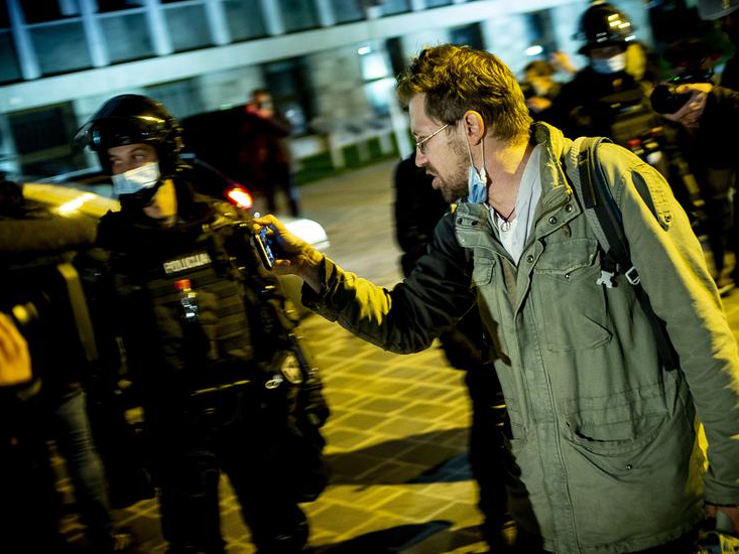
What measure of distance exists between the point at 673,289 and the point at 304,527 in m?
2.38

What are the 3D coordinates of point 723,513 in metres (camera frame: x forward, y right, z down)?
(2.31, 0.90, 0.60)

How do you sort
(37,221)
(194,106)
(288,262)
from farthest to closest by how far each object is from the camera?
(194,106)
(37,221)
(288,262)

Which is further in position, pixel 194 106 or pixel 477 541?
pixel 194 106

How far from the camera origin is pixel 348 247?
13581 mm

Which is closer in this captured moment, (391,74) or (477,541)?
(477,541)

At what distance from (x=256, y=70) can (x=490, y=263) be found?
87.8 feet

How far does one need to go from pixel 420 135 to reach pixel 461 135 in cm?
13

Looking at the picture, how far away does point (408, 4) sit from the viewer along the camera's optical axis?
3136cm

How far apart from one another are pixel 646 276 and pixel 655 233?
4.4 inches

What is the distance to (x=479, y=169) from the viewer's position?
8.53 ft

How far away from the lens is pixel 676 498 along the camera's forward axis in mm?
2430

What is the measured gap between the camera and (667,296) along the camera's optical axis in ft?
7.47

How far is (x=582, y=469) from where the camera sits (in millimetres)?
2424

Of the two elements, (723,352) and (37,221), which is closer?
(723,352)

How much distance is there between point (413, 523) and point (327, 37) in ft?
85.4

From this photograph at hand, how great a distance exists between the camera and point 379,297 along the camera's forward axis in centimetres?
298

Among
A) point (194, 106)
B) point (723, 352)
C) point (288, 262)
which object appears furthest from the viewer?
point (194, 106)

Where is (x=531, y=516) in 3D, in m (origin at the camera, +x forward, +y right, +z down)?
(2.60, 0.46, 0.68)

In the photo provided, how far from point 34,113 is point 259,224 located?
24.3m

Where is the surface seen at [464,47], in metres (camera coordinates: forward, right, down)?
(2.71, 0.28, -0.68)

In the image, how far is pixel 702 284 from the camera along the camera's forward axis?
232cm

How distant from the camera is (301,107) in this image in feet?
95.1
